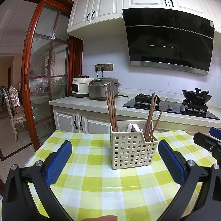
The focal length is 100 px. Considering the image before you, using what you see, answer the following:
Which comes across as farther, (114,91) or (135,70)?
(135,70)

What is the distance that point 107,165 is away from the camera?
1.074 feet

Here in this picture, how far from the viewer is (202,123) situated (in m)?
0.472

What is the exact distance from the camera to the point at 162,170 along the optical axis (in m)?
0.283

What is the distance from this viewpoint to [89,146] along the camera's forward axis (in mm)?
439

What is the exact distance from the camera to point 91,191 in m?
0.220

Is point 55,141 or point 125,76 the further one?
point 125,76

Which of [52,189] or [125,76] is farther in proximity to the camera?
[125,76]

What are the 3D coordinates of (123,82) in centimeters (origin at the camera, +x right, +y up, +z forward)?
(15.2, 34.2, 122.2)

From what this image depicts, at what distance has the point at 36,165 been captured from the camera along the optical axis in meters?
0.064

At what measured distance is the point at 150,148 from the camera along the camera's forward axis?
0.292 meters

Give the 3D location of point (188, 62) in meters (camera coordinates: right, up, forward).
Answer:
(0.773, 0.490, 0.748)

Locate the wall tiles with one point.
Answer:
(167, 82)

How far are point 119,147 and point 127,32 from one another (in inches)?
39.57

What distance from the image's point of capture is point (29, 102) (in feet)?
2.721

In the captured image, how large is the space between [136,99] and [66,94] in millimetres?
1026

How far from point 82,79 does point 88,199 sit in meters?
1.098

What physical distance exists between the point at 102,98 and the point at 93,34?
884 mm
